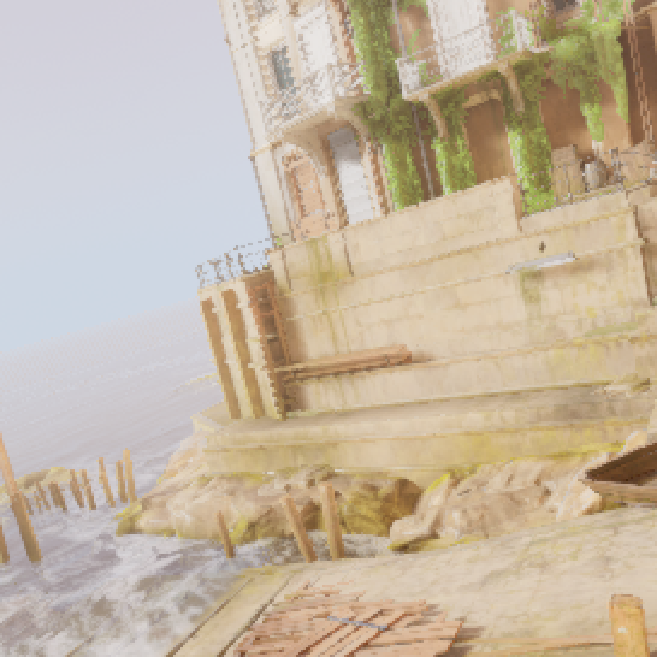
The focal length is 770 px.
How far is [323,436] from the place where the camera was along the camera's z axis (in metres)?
24.4

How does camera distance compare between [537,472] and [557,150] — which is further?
[557,150]

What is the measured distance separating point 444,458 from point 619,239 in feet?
22.5

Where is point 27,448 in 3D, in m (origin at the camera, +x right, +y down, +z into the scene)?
(-25.76, 10.31, 61.57)

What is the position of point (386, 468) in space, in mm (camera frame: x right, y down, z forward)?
(1527, 4221, 23089)

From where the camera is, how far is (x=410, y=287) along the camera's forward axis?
24.1 m

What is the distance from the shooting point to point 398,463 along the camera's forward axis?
23.0m

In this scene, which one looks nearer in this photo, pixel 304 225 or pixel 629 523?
pixel 629 523

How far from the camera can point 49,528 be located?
112 ft

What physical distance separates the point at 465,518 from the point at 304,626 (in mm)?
5780

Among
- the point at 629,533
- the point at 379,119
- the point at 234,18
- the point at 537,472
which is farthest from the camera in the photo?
the point at 234,18

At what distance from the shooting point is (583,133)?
26.7 metres

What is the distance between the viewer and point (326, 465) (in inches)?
958

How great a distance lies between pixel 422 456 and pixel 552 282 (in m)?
5.61

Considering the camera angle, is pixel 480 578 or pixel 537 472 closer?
pixel 480 578

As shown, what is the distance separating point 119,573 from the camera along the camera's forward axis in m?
25.7

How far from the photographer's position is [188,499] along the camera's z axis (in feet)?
84.7

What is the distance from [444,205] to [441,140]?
17.6ft

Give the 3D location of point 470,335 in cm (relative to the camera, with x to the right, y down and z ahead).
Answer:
(376, 41, 2345)

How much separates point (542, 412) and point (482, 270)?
444 cm

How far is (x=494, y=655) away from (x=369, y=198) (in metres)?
20.0

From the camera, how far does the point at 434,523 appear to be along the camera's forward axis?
812 inches

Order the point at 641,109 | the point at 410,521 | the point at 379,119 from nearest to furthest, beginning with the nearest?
the point at 410,521 → the point at 641,109 → the point at 379,119
